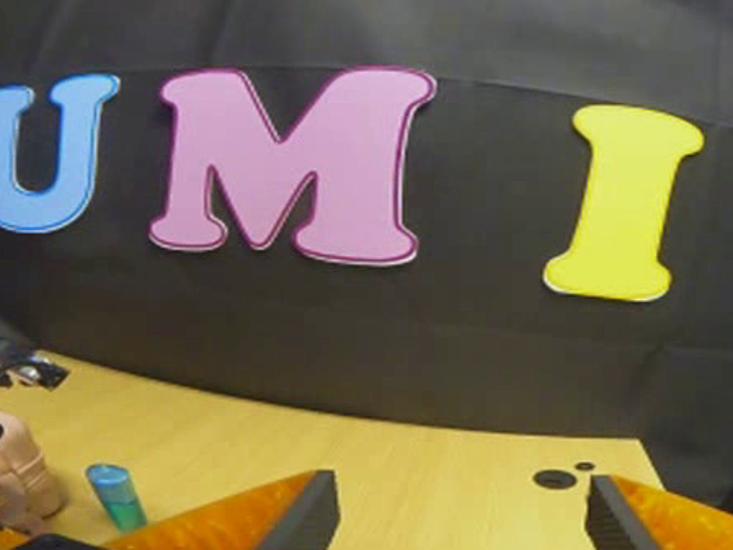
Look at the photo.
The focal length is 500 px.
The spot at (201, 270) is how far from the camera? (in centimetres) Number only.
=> 68.2
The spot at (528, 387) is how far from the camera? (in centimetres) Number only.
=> 63.0
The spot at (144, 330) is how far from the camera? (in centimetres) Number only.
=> 74.1
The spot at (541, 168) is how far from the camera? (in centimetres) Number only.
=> 55.0
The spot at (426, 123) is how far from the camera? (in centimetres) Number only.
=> 56.6
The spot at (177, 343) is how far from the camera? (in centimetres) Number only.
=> 73.3
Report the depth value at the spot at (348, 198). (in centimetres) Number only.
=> 60.9
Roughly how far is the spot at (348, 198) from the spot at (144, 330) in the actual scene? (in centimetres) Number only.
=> 42.0
